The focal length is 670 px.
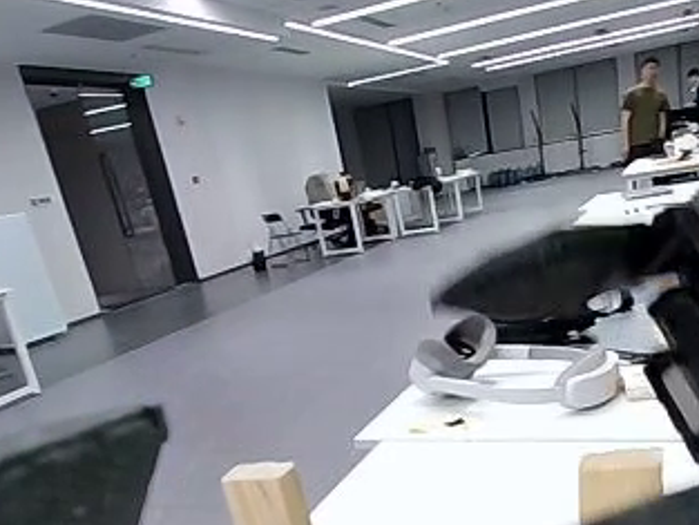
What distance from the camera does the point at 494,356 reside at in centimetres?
104.6

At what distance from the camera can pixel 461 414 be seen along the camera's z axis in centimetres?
90.0

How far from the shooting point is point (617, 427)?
76.4 centimetres

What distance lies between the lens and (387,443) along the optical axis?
2.798ft

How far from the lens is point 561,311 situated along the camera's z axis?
0.193 m

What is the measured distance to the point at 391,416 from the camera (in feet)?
3.075

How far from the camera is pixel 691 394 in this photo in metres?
0.206

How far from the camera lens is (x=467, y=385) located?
0.928 metres

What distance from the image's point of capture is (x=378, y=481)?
0.746 metres
